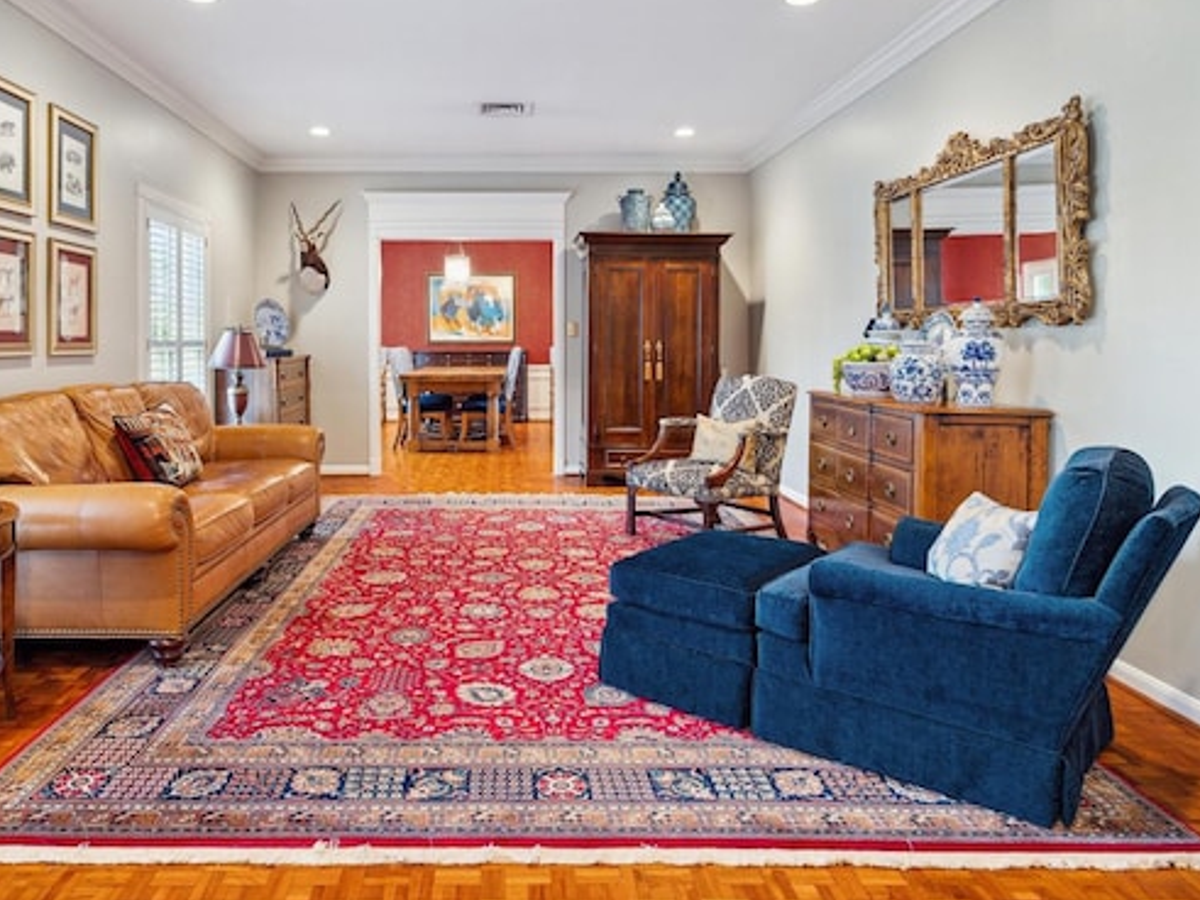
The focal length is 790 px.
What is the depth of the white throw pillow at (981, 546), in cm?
211.3
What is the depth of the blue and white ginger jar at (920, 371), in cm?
334.2
